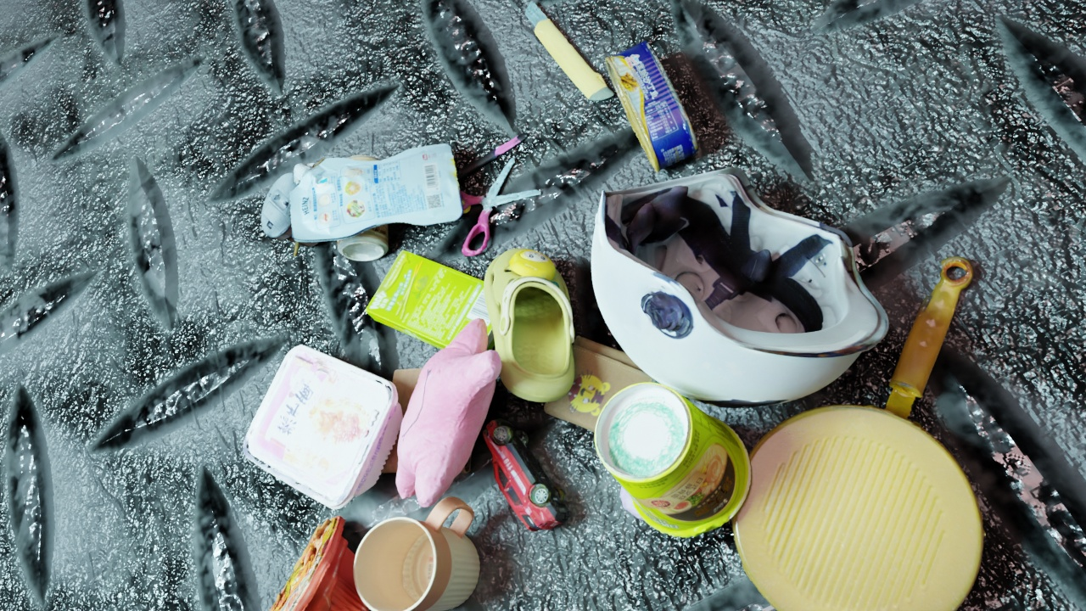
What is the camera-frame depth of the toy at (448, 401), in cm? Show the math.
Edges: (484, 323), (418, 502)
Physical size across the view ≈ 18.6 cm
Size in the image = √((484 − 418)² + (502 − 323)²) = 191 px
Focal length ≈ 780 px
Depth = focal length × physical size / size in the image = 780 × 18.6 / 191 = 76.0 cm
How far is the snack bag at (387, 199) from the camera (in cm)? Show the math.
Edges: (290, 206), (458, 181)
Physical size across the view ≈ 19.3 cm
Size in the image = √((458 − 290)² + (206 − 181)²) = 170 px
Depth = focal length × physical size / size in the image = 780 × 19.3 / 170 = 88.6 cm
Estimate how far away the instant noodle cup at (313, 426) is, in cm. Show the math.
Edges: (359, 367), (297, 491)
Physical size across the view ≈ 14.8 cm
Size in the image = √((359 − 297)² + (491 − 367)²) = 139 px
Depth = focal length × physical size / size in the image = 780 × 14.8 / 139 = 83.1 cm
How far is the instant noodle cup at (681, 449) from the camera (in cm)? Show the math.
Edges: (598, 416), (739, 508)
Physical size across the view ≈ 13.9 cm
Size in the image = √((739 − 598)² + (508 − 416)²) = 168 px
Depth = focal length × physical size / size in the image = 780 × 13.9 / 168 = 64.5 cm
